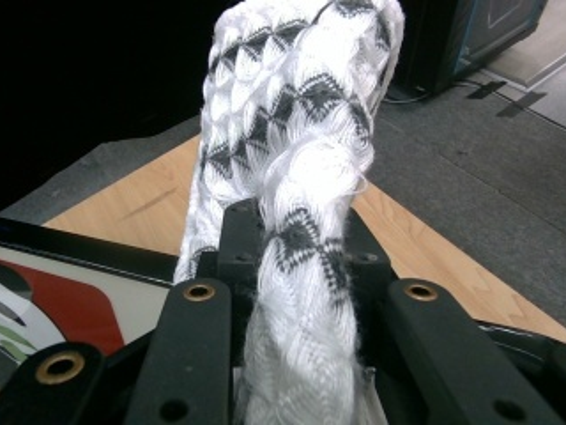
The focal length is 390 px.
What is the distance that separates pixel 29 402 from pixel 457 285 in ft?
1.390

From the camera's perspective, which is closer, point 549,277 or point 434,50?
point 549,277

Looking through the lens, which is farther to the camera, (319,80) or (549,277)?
(549,277)

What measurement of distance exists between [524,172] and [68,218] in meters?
1.347

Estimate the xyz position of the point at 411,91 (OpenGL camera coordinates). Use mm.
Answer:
(500, 477, -1546)

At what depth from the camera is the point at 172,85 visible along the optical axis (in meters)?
1.268

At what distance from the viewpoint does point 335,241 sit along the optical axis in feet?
0.256

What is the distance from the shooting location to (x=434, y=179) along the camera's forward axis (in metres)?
1.320

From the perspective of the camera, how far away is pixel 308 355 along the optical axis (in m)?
0.070

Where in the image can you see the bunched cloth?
[298,98]

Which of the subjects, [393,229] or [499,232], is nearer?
[393,229]

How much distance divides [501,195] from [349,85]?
1.348 meters

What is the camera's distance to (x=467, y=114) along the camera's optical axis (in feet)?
4.880

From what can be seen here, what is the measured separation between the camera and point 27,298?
154mm

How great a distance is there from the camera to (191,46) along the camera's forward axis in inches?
47.23

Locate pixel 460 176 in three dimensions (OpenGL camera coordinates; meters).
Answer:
(0.586, 0.121, -1.317)

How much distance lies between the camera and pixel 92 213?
511mm

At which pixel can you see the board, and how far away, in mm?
(59, 305), 150 mm

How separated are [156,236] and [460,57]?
1401mm
